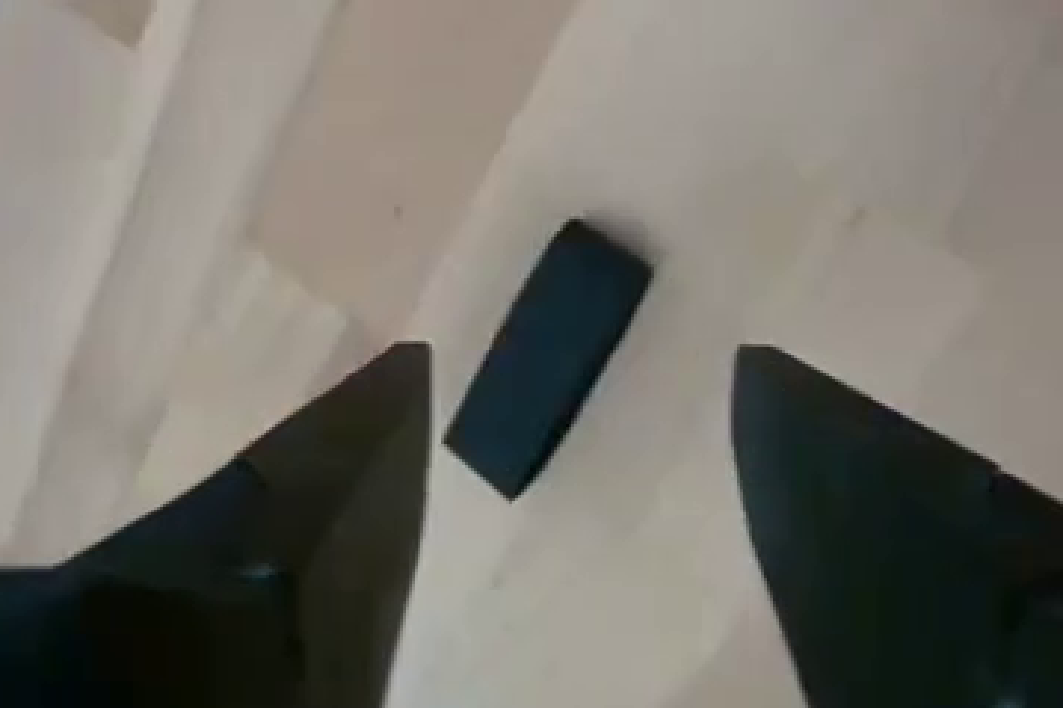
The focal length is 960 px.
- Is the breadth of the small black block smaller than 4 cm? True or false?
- true
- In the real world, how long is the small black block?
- approx. 5.8 cm
